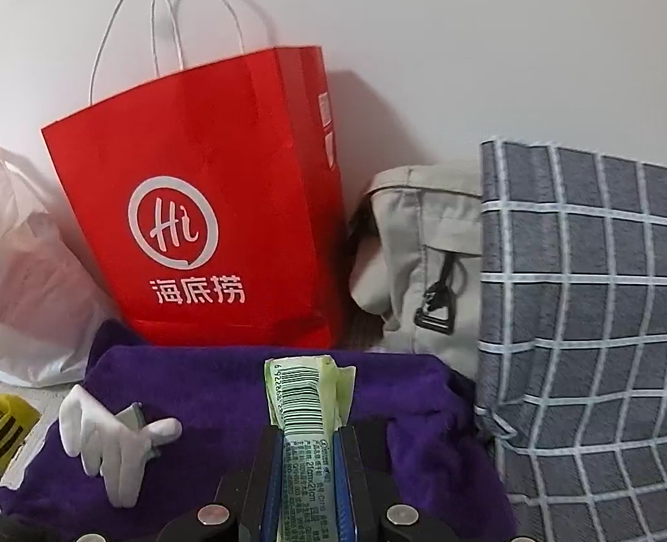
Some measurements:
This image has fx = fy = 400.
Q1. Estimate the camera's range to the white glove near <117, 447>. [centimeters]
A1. ~24.3 centimeters

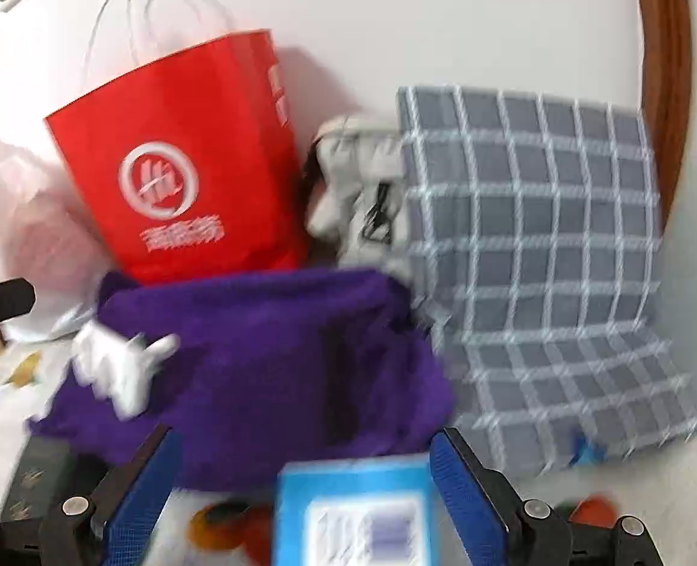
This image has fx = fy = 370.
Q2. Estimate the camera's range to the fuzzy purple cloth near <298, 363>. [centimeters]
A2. ~32.5 centimeters

